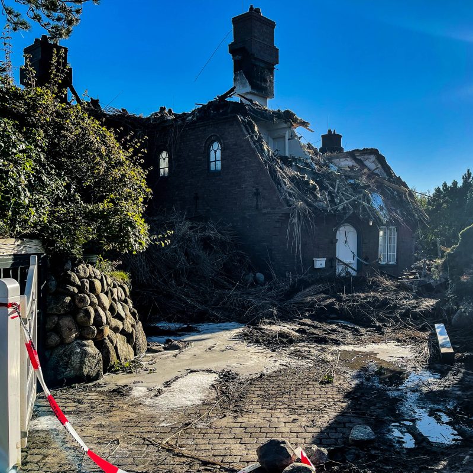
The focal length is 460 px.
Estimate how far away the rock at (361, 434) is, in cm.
482.0
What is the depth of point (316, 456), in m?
4.238
